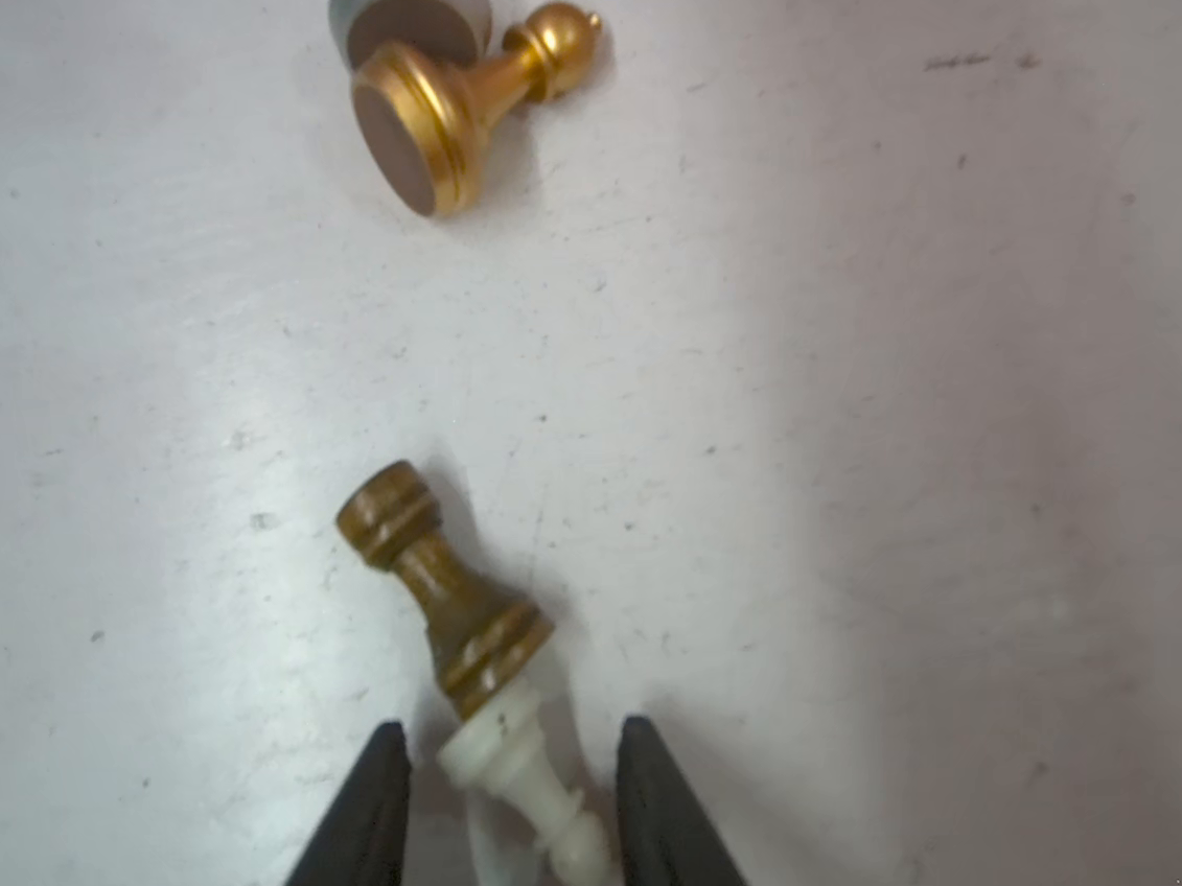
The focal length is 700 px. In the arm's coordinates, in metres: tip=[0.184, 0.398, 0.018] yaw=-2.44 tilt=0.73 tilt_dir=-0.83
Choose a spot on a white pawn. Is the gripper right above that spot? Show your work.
White pawn: at (527, 780)
Spot straight below the gripper: (522, 756)
Error right in the picture ≈ 0.001 m
Error up in the picture ≈ -0.002 m
Picture right, in the arm's axes = (cos(yaw), sin(yaw)) = (cos(-2.44), sin(-2.44)) = (-0.764, -0.645)
Picture up, in the arm's axes = (-sin(yaw), cos(yaw)) = (0.645, -0.764)
Move = error right × picture right + error up × picture up = 0.001 × (-0.764, -0.645) + (-0.002) × (0.645, -0.764) = (-0.002, 0.001) m
Target = tip + move = (0.184, 0.398) + (-0.002, 0.001) = (0.182, 0.399) m
Length of the move = √((-0.002)² + 0.001²) = 0.002 m
Lined up (within 0.02 m)? 0.002 < 0.02, so yes
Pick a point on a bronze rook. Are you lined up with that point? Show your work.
Bronze rook: at (434, 588)
Spot straight below the gripper: (522, 756)
Error right in the picture ≈ -0.012 m
Error up in the picture ≈ 0.020 m
Picture right, in the arm's axes = (cos(yaw), sin(yaw)) = (cos(-2.44), sin(-2.44)) = (-0.764, -0.645)
Picture up, in the arm's axes = (-sin(yaw), cos(yaw)) = (0.645, -0.764)
Move = error right × picture right + error up × picture up = -0.012 × (-0.764, -0.645) + 0.020 × (0.645, -0.764) = (0.022, -0.008) m
Target = tip + move = (0.184, 0.398) + (0.022, -0.008) = (0.206, 0.390) m
Length of the move = √(0.022² + (-0.008)²) = 0.023 m
Lined up (within 0.02 m)? 0.023 ≥ 0.02, so no
